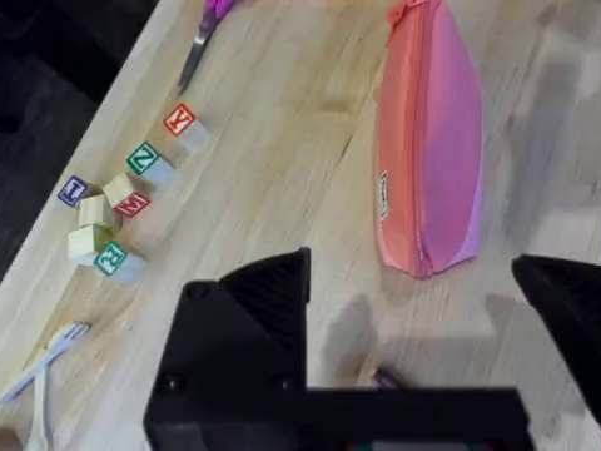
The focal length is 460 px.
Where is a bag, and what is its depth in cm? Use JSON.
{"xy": [428, 149], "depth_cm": 31.8}
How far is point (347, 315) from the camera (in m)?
0.39
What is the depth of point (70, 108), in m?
1.85
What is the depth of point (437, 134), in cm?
32.7
